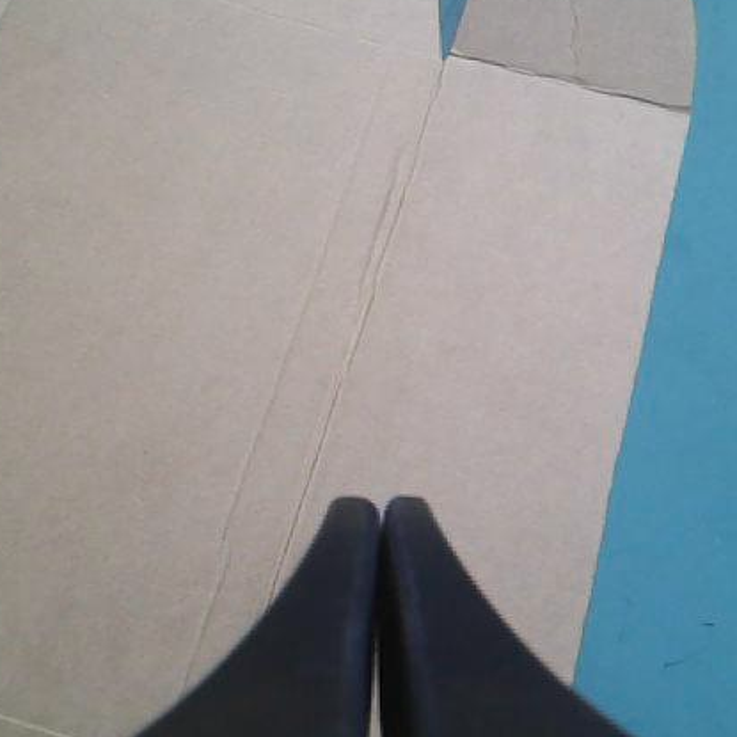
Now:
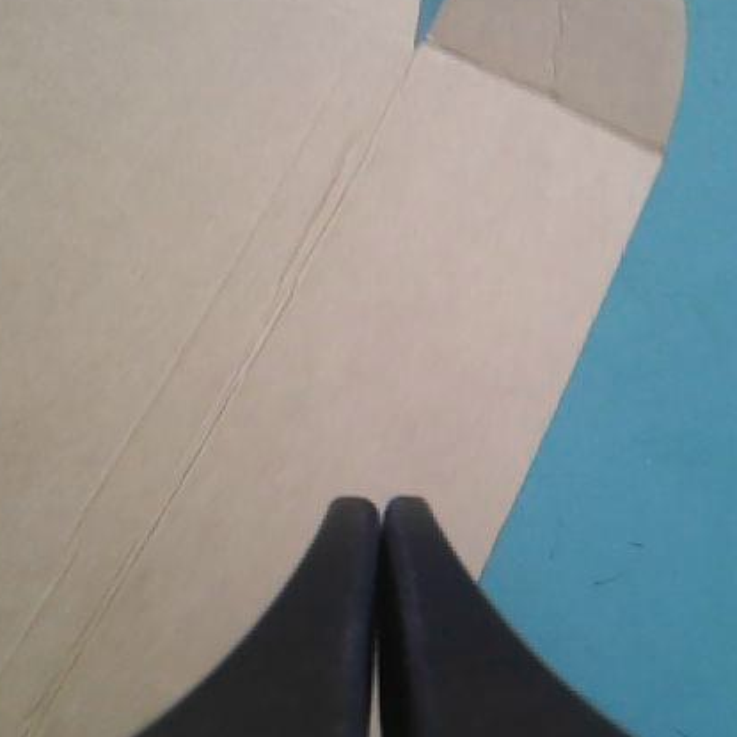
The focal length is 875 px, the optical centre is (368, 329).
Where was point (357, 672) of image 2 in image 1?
on the gripper
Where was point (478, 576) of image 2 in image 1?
[547, 657]
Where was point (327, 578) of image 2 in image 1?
on the gripper
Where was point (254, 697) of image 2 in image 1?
on the gripper
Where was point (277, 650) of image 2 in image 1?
on the gripper
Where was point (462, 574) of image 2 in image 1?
on the gripper
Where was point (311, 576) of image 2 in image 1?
on the gripper
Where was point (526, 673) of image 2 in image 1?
on the gripper
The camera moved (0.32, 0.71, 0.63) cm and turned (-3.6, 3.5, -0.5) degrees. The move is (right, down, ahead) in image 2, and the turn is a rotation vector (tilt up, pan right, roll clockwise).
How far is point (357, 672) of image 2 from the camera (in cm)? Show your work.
Match in image 1: it moves with the camera, so can't triangulate
Depth ≈ 7.8 cm
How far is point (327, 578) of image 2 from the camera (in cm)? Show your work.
Match in image 1: it moves with the camera, so can't triangulate
Depth ≈ 9.4 cm
